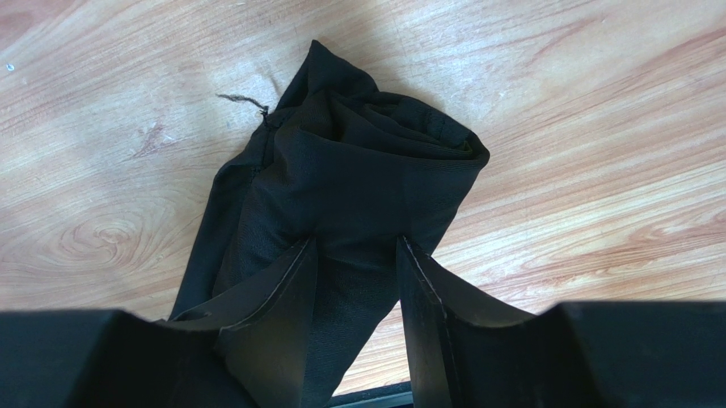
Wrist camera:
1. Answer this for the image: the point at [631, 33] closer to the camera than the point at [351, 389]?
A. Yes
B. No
A
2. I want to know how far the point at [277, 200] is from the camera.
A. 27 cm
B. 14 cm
B
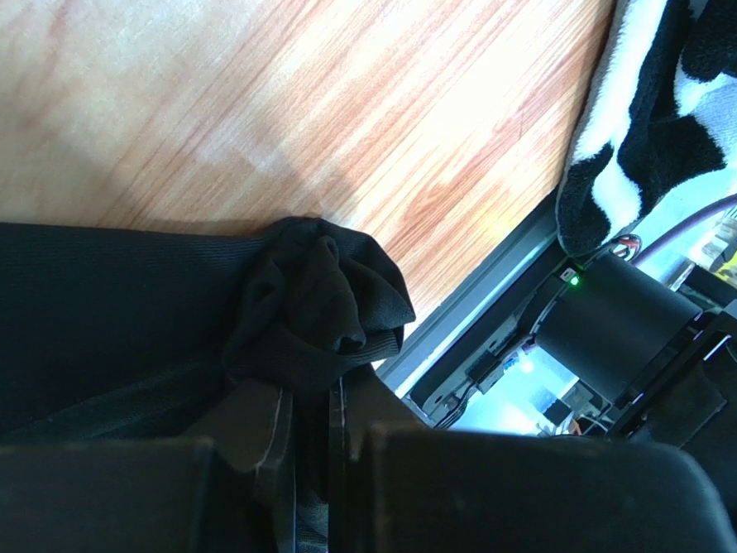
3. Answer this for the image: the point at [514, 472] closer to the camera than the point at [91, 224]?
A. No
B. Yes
B
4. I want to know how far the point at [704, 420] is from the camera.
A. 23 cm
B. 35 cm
A
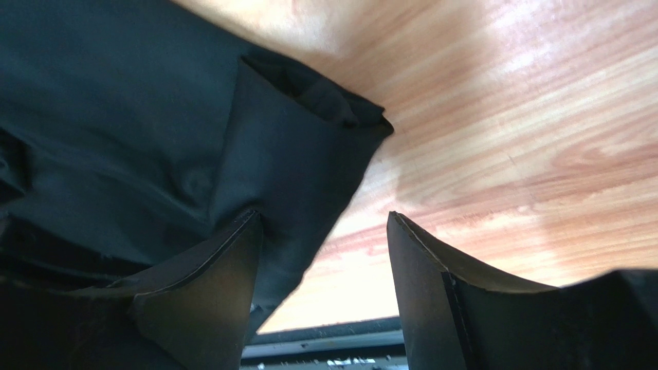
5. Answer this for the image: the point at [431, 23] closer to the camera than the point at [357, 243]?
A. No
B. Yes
B
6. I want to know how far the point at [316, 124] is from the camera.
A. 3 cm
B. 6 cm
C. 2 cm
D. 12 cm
D
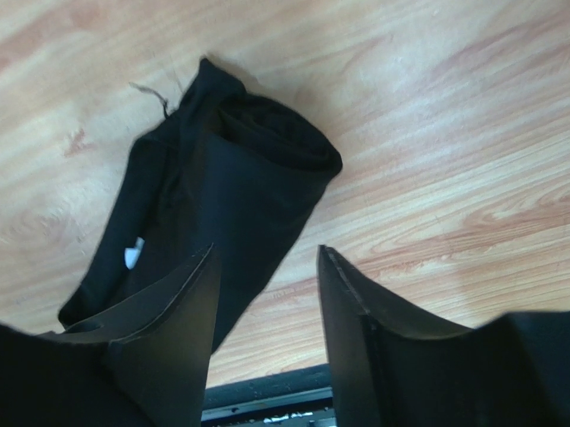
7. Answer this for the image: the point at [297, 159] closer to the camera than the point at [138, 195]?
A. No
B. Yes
B
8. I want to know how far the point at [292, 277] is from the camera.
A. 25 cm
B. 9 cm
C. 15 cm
A
